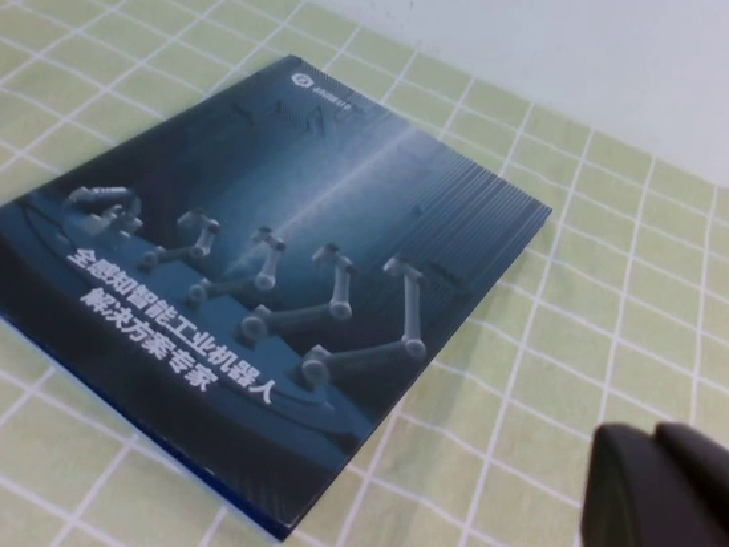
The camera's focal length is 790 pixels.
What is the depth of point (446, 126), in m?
0.556
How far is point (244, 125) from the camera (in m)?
0.489
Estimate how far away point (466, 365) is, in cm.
41.1
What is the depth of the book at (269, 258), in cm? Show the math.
Physical size ≈ 20.7 cm
Endpoints: (127, 142), (414, 377)
Size in the image = √((414 - 127)² + (377 - 142)²) = 371 px
Depth = focal length · physical size / size in the image = 790 · 20.7 / 371 = 44.1 cm
